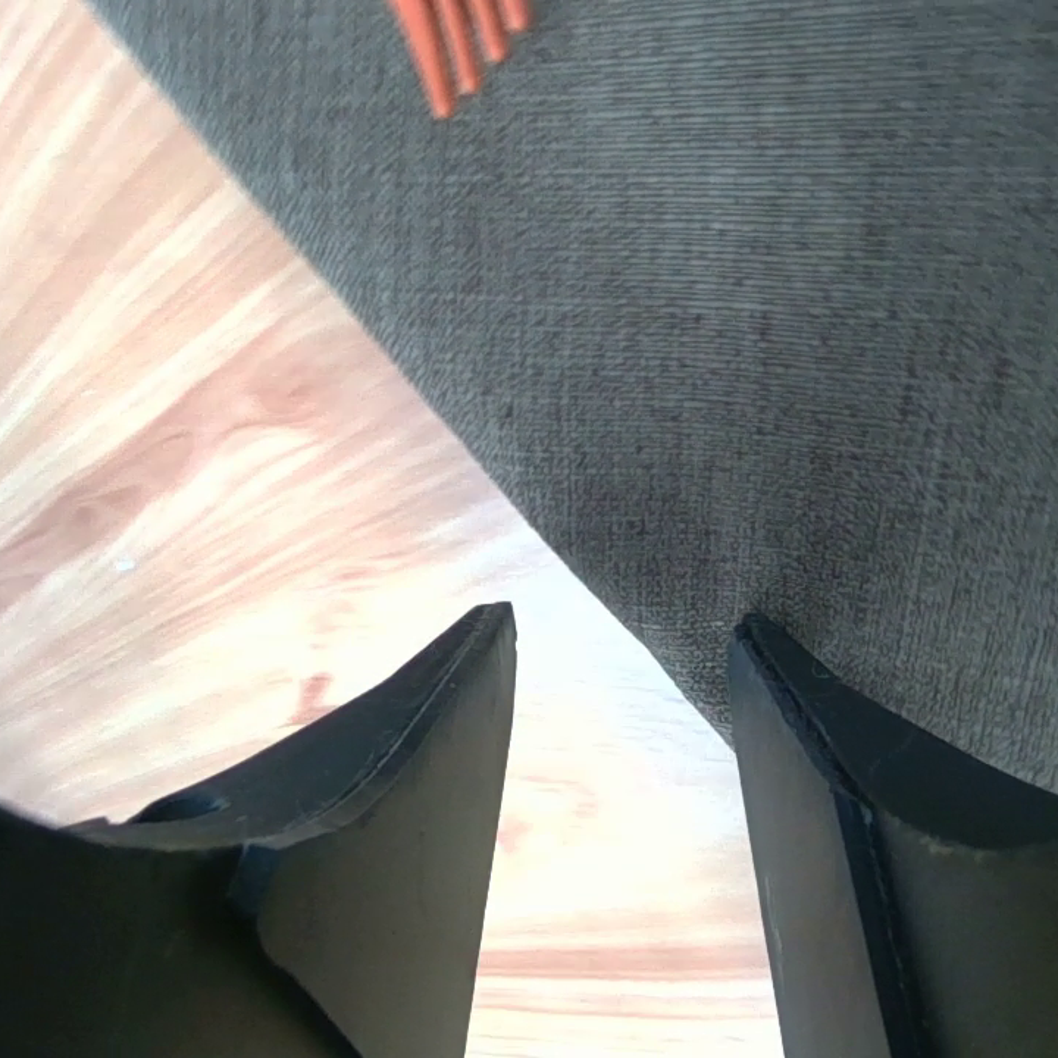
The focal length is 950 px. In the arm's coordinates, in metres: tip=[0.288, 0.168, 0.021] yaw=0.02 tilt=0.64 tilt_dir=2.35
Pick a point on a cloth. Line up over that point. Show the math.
Cloth: pixel (994, 332)
Where the gripper would land: (645, 618)
Error right in the image: about 0.047 m
Error up in the image: about 0.051 m
Image right, in the arm's axes = (cos(yaw), sin(yaw)) = (cos(0.02), sin(0.02)) = (1.000, 0.020)
Image up, in the arm's axes = (-sin(yaw), cos(yaw)) = (-0.020, 1.000)
Move = error right * image right + error up * image up = 0.047 * (1.000, 0.020) + 0.051 * (-0.020, 1.000) = (0.046, 0.052) m
Goal = tip + move = (0.288, 0.168) + (0.046, 0.052) = (0.334, 0.220) m
Length of the move = sqrt(0.046^2 + 0.052^2) = 0.069 m
Already lined up (within 0.02 m)? 0.069 >= 0.02, so no
